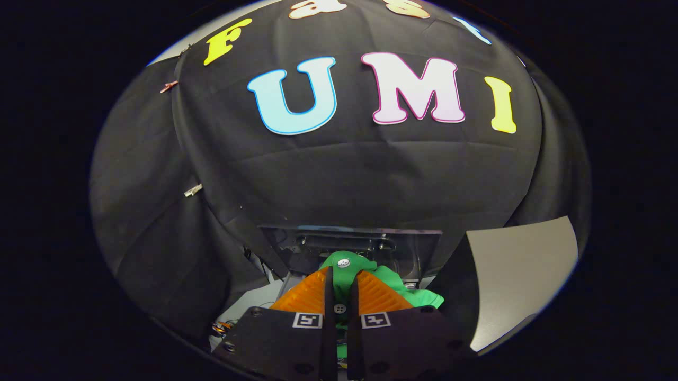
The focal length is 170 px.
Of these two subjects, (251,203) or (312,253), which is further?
(251,203)

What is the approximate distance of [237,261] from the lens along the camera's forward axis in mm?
921

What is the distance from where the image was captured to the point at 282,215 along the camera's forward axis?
0.768m

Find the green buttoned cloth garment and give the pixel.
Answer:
(392, 283)

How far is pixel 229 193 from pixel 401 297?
883 millimetres

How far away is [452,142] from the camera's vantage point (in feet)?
1.696

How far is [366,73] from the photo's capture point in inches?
16.19

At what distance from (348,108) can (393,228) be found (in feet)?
1.961

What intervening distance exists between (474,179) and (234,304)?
6.313ft

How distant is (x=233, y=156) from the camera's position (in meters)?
0.606

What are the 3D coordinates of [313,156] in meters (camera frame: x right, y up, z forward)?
(-0.105, 0.167, 0.597)

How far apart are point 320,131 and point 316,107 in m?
0.097

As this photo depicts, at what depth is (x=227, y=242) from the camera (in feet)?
2.783

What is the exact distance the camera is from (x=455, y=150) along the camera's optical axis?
53.0 centimetres

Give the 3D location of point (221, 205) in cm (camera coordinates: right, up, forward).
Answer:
(-64.5, -4.7, 75.4)

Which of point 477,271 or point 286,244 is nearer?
point 477,271

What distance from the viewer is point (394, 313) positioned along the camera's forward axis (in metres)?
0.064

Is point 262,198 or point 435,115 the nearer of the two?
point 435,115
